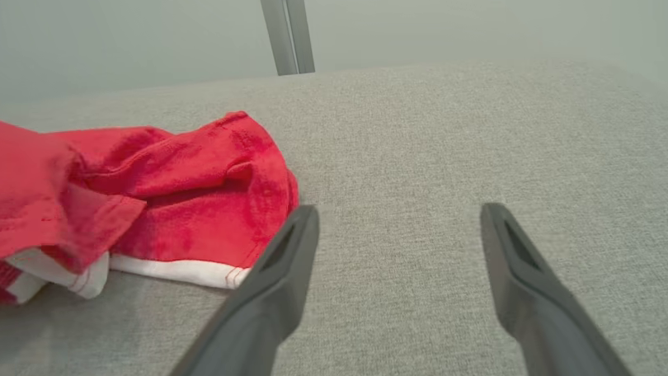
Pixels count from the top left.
Of the two, pixel (325, 50) and pixel (59, 221), which one is farther back? Answer: pixel (325, 50)
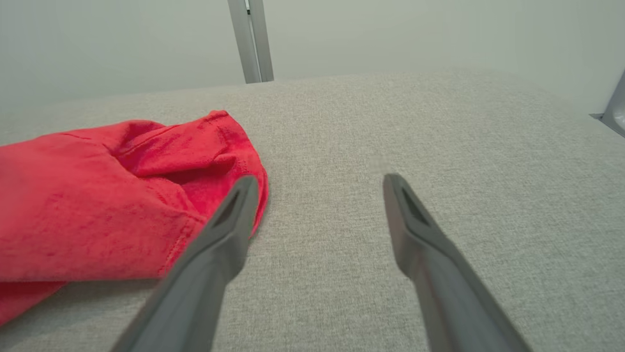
Of the two, pixel (488, 252) and pixel (267, 39), which one is farther back? Answer: pixel (267, 39)
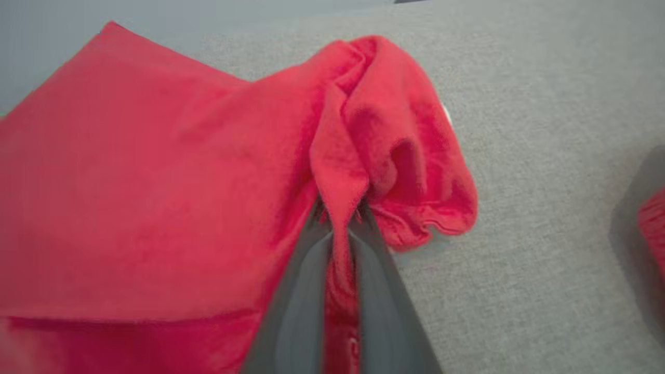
Of the two, pixel (567, 133) and pixel (429, 252), which one is farther back? Answer: pixel (567, 133)
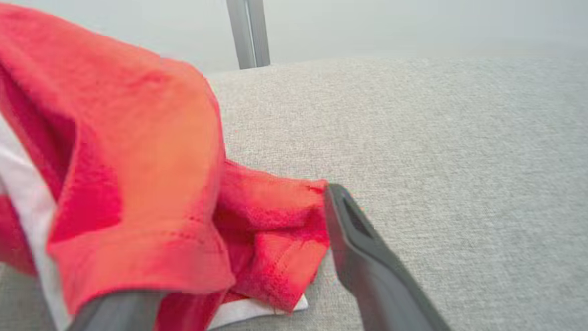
Of the two, pixel (17, 313) and pixel (295, 13), which one is farther back? Answer: pixel (295, 13)
